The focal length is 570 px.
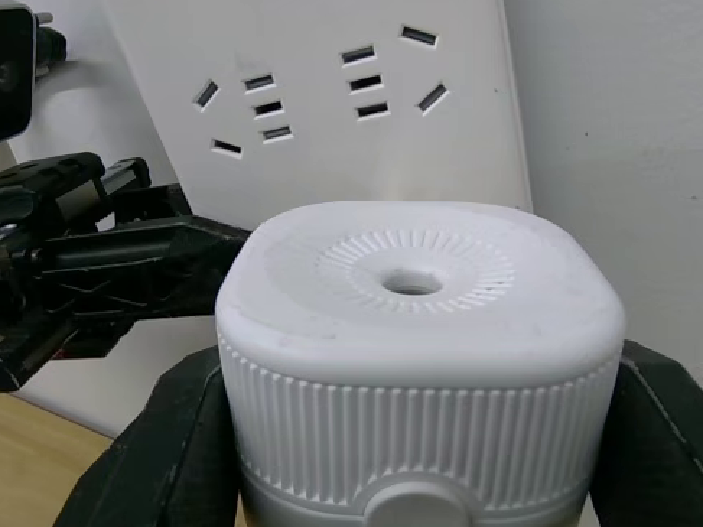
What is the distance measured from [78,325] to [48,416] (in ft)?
1.367

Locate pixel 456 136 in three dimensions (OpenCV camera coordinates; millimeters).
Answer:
(25, -30, 134)

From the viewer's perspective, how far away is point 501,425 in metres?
0.065

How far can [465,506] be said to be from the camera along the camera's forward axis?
0.224 feet

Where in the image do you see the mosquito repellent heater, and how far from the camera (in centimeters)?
(417,380), 6.3 centimeters

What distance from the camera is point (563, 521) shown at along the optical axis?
0.245ft

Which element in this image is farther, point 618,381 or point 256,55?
point 256,55

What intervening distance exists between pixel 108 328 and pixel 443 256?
0.114m

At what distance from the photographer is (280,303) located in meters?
0.073

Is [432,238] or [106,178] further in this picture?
[106,178]

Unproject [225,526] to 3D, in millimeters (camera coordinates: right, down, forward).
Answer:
(-17, 36, 75)

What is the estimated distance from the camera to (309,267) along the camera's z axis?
3.41 inches

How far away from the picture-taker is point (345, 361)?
64 mm

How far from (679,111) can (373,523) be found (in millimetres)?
162

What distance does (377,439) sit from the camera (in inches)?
2.58

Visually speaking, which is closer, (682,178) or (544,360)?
(544,360)

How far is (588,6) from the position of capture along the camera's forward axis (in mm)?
165

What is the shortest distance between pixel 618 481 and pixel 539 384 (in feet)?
0.079
